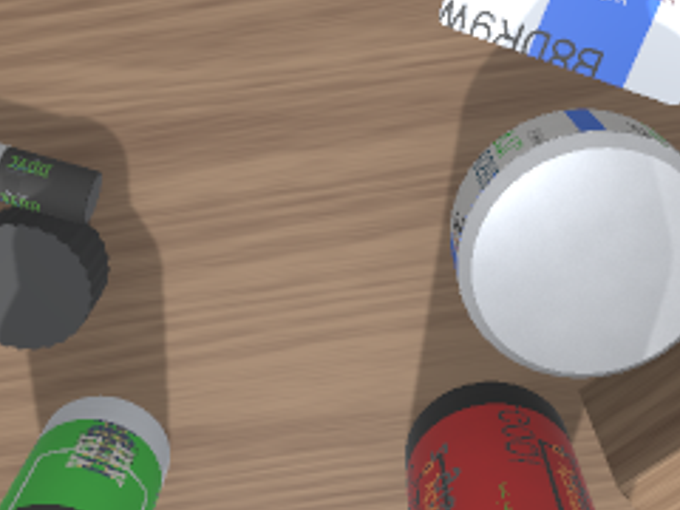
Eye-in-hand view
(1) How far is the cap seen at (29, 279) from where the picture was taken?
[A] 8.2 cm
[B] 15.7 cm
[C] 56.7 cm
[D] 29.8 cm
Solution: [D]
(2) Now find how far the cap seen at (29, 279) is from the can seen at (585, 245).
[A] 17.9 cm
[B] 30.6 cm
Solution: [A]
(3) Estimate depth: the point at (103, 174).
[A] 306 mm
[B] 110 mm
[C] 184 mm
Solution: [A]
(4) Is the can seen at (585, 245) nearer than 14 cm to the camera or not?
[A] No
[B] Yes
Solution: [A]
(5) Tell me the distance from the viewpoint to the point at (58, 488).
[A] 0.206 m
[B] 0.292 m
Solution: [B]
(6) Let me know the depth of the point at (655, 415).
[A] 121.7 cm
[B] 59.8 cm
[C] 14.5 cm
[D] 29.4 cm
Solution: [D]
